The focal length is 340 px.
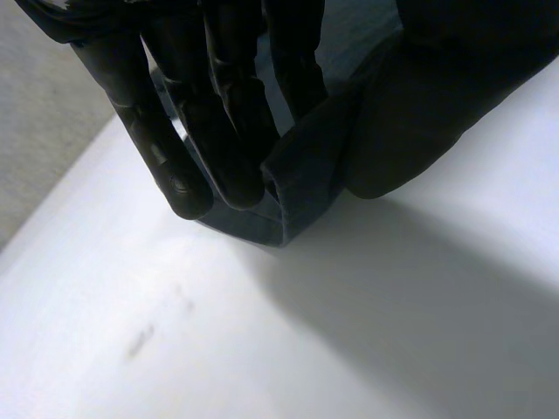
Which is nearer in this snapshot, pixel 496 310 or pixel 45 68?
pixel 496 310

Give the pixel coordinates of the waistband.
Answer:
(288, 196)

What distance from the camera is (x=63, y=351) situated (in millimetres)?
293

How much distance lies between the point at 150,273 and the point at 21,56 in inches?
22.11

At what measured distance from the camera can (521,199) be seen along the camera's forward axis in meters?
0.164

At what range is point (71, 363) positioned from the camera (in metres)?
0.275

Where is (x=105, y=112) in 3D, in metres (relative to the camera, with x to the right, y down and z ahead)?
(-0.351, -0.202, 0.684)

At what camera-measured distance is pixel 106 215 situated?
15.78 inches

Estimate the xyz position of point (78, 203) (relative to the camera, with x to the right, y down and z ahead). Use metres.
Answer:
(-0.302, -0.013, 0.509)

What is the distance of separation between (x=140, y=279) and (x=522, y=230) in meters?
0.261

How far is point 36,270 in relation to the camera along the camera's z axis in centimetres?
46.1

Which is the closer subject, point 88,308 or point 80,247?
point 88,308

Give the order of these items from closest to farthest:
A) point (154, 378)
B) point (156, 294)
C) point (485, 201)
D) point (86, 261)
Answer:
point (485, 201) → point (154, 378) → point (156, 294) → point (86, 261)

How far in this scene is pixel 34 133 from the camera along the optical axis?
0.633 metres

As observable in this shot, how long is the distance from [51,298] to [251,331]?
301 mm

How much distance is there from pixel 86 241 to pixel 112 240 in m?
0.069

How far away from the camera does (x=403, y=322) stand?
6.19 inches

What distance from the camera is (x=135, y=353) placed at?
23.3 cm
